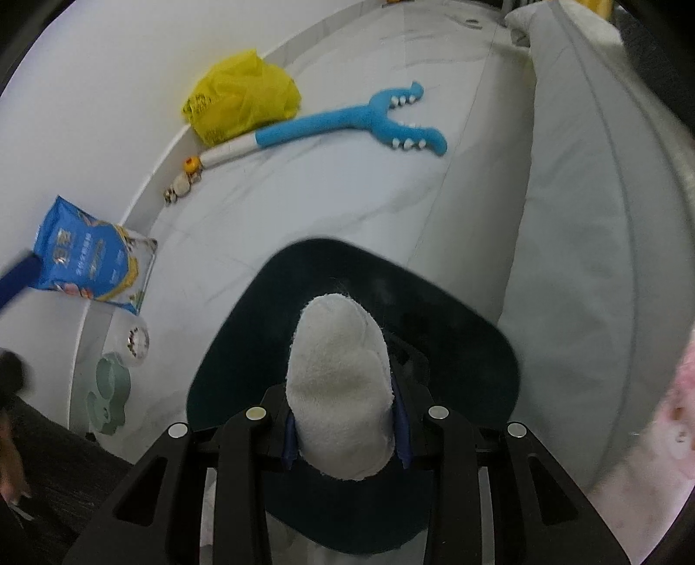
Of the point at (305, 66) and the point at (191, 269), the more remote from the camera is the point at (305, 66).
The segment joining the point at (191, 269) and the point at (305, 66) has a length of 0.817 meters.
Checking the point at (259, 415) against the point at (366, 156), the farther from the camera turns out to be the point at (366, 156).
